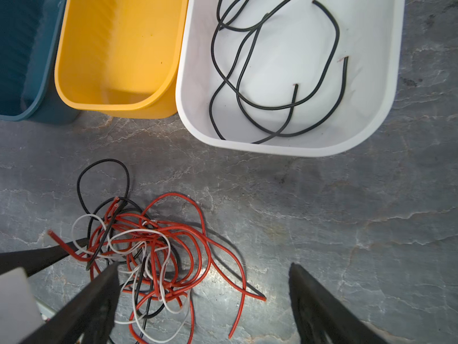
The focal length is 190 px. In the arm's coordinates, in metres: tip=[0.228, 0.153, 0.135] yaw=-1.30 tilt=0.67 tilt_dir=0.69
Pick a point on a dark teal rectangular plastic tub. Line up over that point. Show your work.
Dark teal rectangular plastic tub: pixel (12, 91)
Where the gripper would land: (236, 230)
Offset right in the picture ≈ -0.367 m
Offset up in the picture ≈ 0.196 m
Picture right, in the arm's axes = (cos(yaw), sin(yaw)) = (cos(-1.30), sin(-1.30)) = (0.267, -0.964)
Picture up, in the arm's axes = (-sin(yaw), cos(yaw)) = (0.964, 0.267)
Move = offset right · picture right + offset up · picture up = -0.367 · (0.267, -0.964) + 0.196 · (0.964, 0.267) = (0.091, 0.406) m
New position = tip + move = (0.228, 0.153) + (0.091, 0.406) = (0.319, 0.559) m
Distance to move = √(0.091² + 0.406²) = 0.416 m
Lined up before the move (within 0.02 m)? 0.416 ≥ 0.02, so no
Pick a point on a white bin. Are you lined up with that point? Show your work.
White bin: pixel (296, 36)
Where the gripper would land: (236, 230)
Offset right in the picture ≈ 0.071 m
Offset up in the picture ≈ 0.196 m
Picture right, in the arm's axes = (cos(yaw), sin(yaw)) = (cos(-1.30), sin(-1.30)) = (0.267, -0.964)
Picture up, in the arm's axes = (-sin(yaw), cos(yaw)) = (0.964, 0.267)
Move = offset right · picture right + offset up · picture up = 0.071 · (0.267, -0.964) + 0.196 · (0.964, 0.267) = (0.208, -0.016) m
New position = tip + move = (0.228, 0.153) + (0.208, -0.016) = (0.436, 0.137) m
Distance to move = √(0.208² + (-0.016)²) = 0.209 m
Lined up (within 0.02 m)? 0.209 ≥ 0.02, so no
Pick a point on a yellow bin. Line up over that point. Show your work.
Yellow bin: pixel (119, 50)
Where the gripper would land: (236, 230)
Offset right in the picture ≈ -0.167 m
Offset up in the picture ≈ 0.233 m
Picture right, in the arm's axes = (cos(yaw), sin(yaw)) = (cos(-1.30), sin(-1.30)) = (0.267, -0.964)
Picture up, in the arm's axes = (-sin(yaw), cos(yaw)) = (0.964, 0.267)
Move = offset right · picture right + offset up · picture up = -0.167 · (0.267, -0.964) + 0.233 · (0.964, 0.267) = (0.180, 0.223) m
New position = tip + move = (0.228, 0.153) + (0.180, 0.223) = (0.408, 0.376) m
Distance to move = √(0.180² + 0.223²) = 0.287 m
Lined up before the move (within 0.02 m)? 0.287 ≥ 0.02, so no
